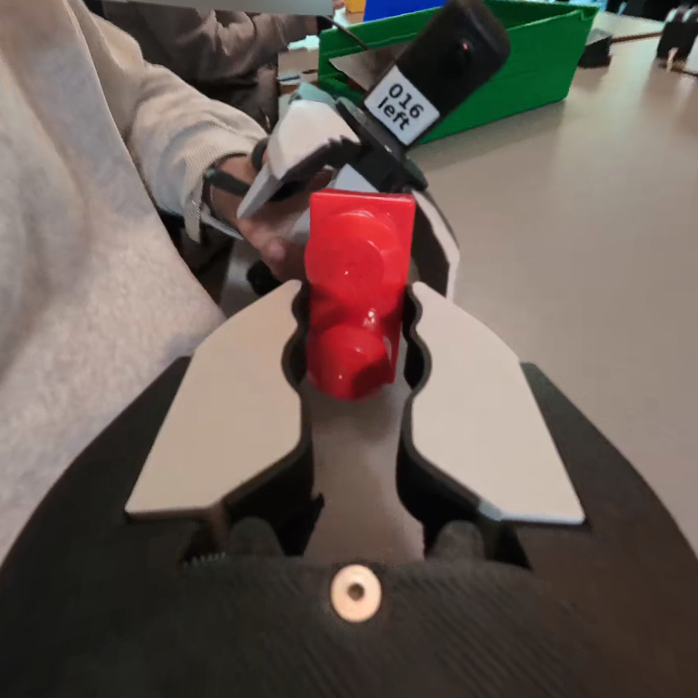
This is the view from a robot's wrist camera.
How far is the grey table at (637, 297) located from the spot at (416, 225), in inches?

About 6.8 inches

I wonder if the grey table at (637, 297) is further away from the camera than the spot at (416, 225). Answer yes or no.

Yes

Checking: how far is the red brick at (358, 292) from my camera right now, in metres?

About 0.111 metres

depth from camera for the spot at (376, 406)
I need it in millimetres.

About 234 millimetres

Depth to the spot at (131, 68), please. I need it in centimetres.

About 32.5 centimetres

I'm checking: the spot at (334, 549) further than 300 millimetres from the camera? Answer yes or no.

No

